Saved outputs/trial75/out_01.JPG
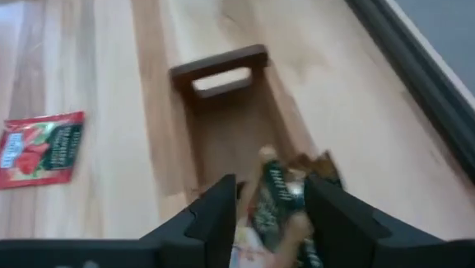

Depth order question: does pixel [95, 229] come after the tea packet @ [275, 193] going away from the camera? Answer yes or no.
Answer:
yes
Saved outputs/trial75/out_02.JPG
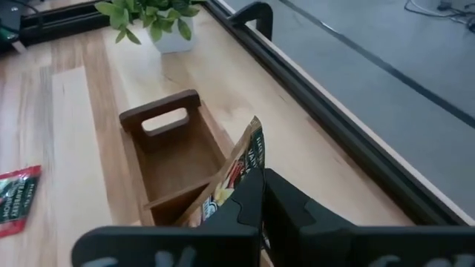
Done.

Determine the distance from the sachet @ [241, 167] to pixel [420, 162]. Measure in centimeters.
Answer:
146.6
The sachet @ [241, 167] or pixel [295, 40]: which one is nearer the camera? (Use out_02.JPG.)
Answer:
sachet @ [241, 167]
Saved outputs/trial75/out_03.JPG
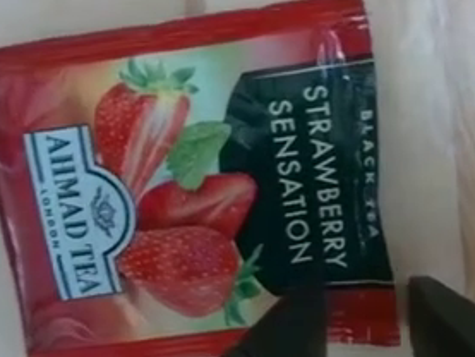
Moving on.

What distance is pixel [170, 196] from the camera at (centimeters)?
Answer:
8.9
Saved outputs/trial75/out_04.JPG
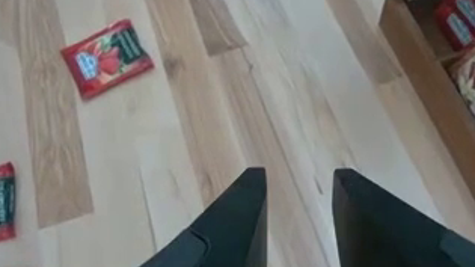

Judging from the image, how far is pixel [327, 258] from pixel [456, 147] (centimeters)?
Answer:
13.8
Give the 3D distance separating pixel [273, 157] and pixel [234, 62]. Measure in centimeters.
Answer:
10.5
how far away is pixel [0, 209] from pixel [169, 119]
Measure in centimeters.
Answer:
15.6
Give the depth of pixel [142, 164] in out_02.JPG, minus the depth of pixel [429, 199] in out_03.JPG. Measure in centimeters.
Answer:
11.6
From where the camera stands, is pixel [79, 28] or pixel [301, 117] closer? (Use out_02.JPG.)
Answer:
pixel [301, 117]
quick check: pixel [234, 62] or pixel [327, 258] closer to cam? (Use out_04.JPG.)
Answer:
pixel [327, 258]
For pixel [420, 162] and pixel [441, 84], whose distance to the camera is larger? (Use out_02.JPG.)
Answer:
pixel [441, 84]
